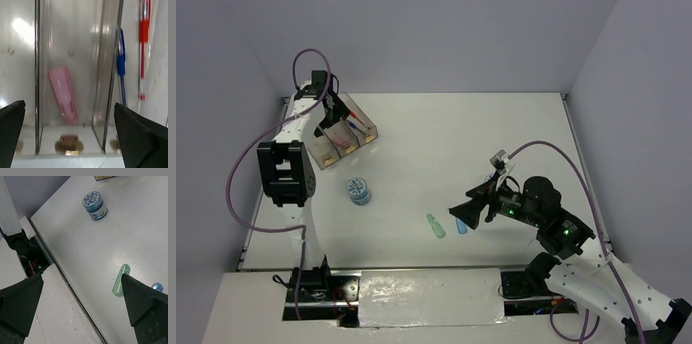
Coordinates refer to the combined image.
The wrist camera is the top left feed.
[request] How far do you reckon the thin red pen at pixel x=144, y=35 is from the thin blue pen at pixel x=121, y=64 in cm? No need to be exact.
[reply] 5
[request] How far do you reckon the spot at x=41, y=88 is from the spot at x=56, y=87 in cm? No need to be exact.
[reply] 2
[request] How far do you reckon the spot at x=105, y=159 is from the finger-sized pink bar at pixel x=62, y=95 in cm? No need to be exact.
[reply] 14
